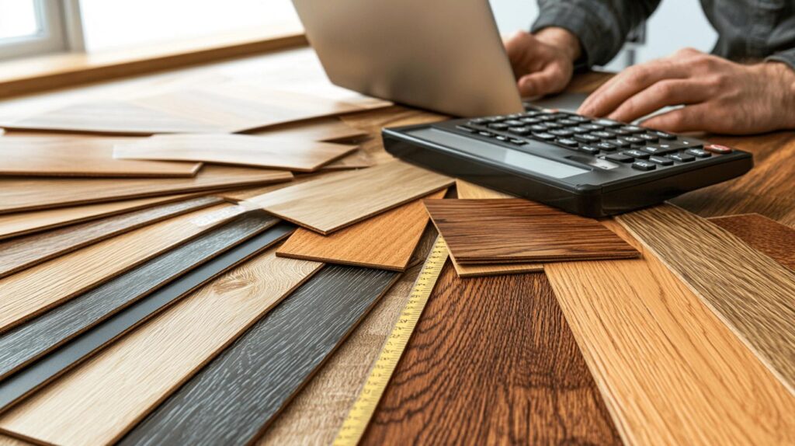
> How far away from the viewer does the calculator sit in centimetres?
62.9
> Please compute the straight-line distance between the pale beige flooring plank located at column 234, row 150 and the wood flooring sample located at column 267, row 364. Use centimetres.
28.6
> Estimate depth: the wood flooring sample located at column 267, row 364. Use centimetres.
46.0
> Please tell me how long the calculator is. Use centimetres.
21.4
